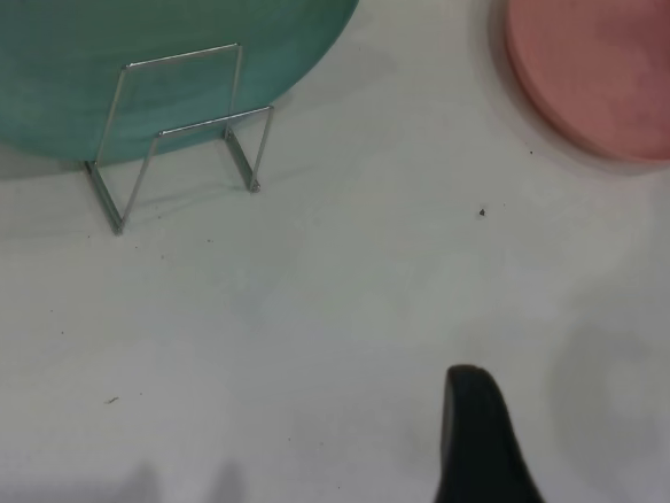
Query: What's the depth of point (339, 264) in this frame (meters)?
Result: Roughly 0.438 meters
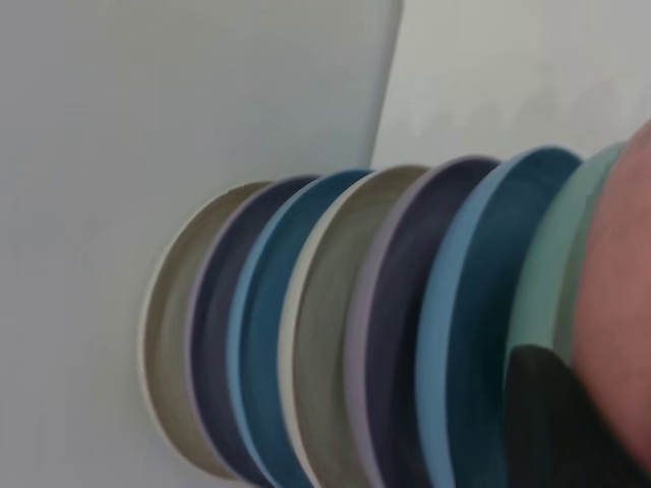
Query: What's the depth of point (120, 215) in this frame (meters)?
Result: Roughly 0.375 meters
